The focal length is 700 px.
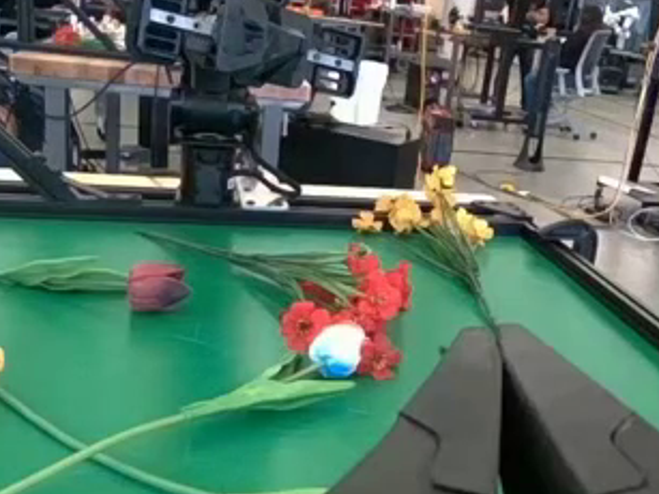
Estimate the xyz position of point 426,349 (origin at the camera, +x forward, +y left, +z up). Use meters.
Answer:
(0.527, -0.075, -0.078)

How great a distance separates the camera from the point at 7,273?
579 millimetres

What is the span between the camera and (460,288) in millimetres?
649

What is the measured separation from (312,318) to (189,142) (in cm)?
32.5

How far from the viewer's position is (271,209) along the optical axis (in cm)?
76.7

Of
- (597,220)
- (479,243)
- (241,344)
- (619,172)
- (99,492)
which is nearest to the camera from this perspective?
(99,492)

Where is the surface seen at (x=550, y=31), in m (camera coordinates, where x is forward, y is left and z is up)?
(4.809, -1.589, 1.548)

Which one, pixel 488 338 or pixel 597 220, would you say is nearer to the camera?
pixel 488 338

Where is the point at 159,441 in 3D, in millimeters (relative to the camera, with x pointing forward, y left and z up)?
(399, 92, -108)

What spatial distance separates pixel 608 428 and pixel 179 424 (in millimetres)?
374

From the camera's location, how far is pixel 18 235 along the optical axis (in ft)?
2.244

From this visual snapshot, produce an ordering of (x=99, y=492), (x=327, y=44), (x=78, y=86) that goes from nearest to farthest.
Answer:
(x=99, y=492)
(x=327, y=44)
(x=78, y=86)

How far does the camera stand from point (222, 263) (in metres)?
0.660

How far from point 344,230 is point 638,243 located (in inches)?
131.78

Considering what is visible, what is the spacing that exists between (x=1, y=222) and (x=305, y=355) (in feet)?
1.279

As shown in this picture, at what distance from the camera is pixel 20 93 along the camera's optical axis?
2.169 metres

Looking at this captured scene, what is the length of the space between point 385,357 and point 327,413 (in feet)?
0.217

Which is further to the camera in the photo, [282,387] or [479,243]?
[479,243]

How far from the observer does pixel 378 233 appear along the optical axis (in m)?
0.773

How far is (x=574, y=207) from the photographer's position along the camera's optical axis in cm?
409.3

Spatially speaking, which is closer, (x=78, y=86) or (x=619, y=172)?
(x=78, y=86)

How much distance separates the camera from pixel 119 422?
0.414 metres

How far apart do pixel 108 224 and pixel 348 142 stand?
2135 millimetres
